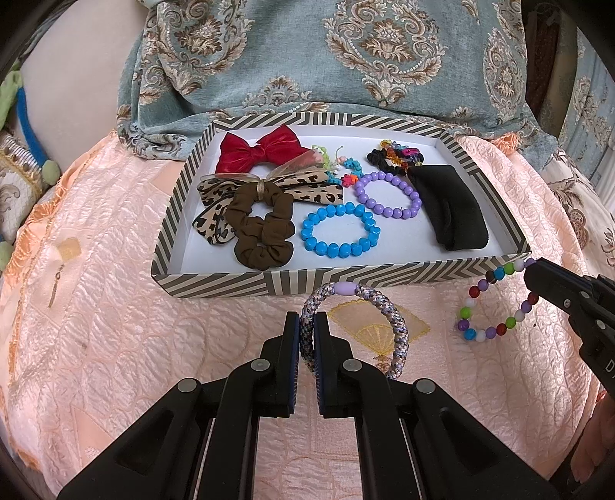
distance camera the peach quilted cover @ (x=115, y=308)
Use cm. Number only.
14.3
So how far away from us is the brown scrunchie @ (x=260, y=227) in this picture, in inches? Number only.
6.8
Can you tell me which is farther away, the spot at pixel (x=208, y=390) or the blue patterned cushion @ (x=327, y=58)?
blue patterned cushion @ (x=327, y=58)
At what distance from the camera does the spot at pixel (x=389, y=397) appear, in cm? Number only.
6.2
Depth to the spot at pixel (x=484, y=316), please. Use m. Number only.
0.155
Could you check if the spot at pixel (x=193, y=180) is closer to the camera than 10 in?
yes
